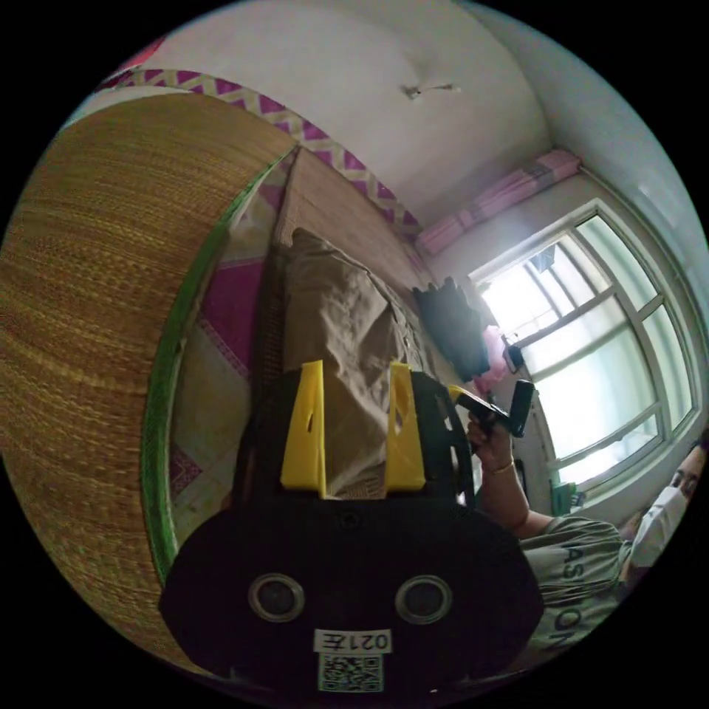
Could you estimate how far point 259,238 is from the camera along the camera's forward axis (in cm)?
33.3

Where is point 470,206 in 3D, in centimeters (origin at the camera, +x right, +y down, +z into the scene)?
(106.6, -146.8, 151.0)

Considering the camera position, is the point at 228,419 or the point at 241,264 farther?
the point at 241,264

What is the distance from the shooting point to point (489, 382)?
116.0 cm

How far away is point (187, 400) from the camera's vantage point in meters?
0.167

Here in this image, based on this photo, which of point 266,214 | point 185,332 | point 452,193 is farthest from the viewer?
point 452,193

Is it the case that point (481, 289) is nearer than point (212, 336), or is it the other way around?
point (212, 336)

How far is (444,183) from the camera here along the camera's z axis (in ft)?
4.809

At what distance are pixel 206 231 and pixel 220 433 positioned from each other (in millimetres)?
279

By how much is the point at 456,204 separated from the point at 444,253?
592mm

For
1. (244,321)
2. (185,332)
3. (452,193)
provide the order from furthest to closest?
(452,193) → (244,321) → (185,332)

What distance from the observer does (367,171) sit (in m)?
1.322

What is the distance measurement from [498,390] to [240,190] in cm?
176.1

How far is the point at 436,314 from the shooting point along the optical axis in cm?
74.8

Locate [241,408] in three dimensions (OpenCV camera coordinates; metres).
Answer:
(-0.133, 0.055, 0.210)

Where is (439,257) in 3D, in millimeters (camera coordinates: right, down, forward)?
(811, -1033, 1873)

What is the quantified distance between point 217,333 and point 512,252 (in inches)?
86.68

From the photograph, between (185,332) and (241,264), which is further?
(241,264)

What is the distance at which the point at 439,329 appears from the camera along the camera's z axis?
73.9 cm

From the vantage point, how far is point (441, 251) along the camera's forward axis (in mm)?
1871

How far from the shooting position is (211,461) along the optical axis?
0.528 feet

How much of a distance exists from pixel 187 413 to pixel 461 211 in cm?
235.0

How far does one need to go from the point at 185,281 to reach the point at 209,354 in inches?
3.67
